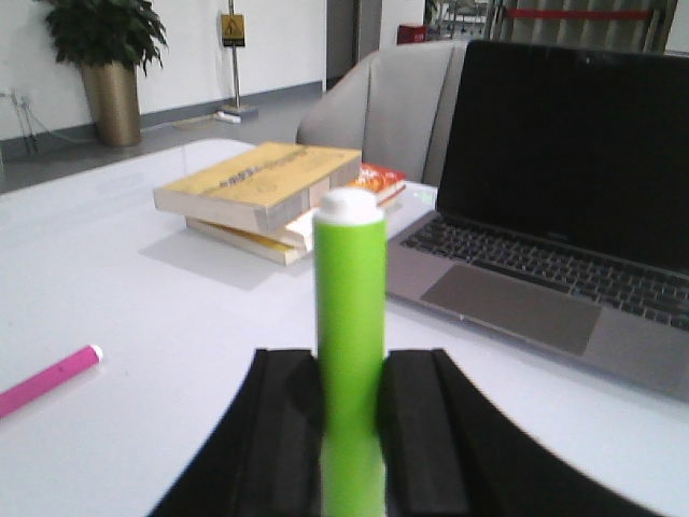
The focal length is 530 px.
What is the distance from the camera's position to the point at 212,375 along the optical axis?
15.24 inches

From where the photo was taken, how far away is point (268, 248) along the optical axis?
1.760ft

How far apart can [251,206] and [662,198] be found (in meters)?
0.399

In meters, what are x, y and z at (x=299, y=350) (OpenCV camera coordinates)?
(-0.009, 0.022, 0.113)

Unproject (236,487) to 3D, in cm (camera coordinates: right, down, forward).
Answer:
(-1.5, 3.4, 7.6)

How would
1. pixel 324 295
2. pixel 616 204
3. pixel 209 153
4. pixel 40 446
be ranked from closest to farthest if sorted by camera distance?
pixel 324 295, pixel 40 446, pixel 616 204, pixel 209 153

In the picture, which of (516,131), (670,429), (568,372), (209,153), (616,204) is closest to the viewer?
(670,429)

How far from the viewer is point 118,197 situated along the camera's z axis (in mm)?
690

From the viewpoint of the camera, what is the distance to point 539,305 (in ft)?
1.524

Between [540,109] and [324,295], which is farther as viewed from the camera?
[540,109]

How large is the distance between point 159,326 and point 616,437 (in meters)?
0.344

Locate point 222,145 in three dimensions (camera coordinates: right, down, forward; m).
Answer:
(-0.204, -0.172, 0.912)

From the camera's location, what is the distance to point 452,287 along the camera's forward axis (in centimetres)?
48.7

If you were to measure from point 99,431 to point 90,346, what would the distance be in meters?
0.074

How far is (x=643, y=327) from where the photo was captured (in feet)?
1.442

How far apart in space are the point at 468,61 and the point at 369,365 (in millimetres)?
551

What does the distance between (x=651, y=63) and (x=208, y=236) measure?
18.72 inches

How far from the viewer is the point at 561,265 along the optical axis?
1.741ft

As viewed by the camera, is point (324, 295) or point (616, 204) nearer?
point (324, 295)

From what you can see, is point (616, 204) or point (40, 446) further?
point (616, 204)

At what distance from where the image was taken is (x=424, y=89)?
1.030m

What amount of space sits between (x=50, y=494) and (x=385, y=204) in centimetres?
46.1

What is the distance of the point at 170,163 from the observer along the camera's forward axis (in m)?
0.823
